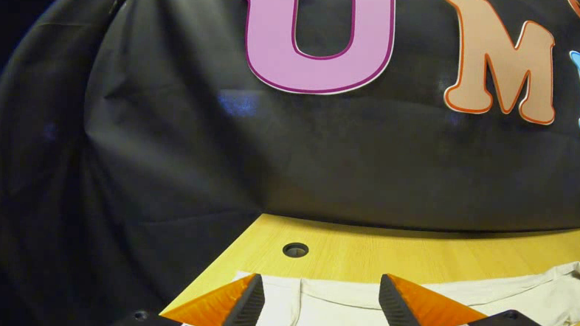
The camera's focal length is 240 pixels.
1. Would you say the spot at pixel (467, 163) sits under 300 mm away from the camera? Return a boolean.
False
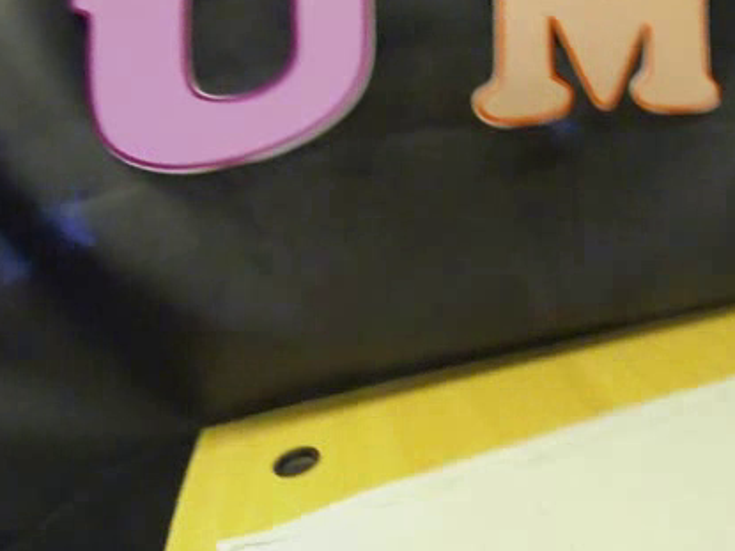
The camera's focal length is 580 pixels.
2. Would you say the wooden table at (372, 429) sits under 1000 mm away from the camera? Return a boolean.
True
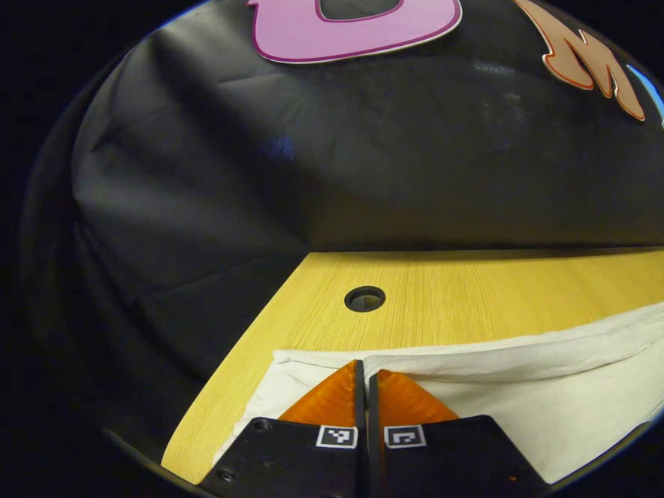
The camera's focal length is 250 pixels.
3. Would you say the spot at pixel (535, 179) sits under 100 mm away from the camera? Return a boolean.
False
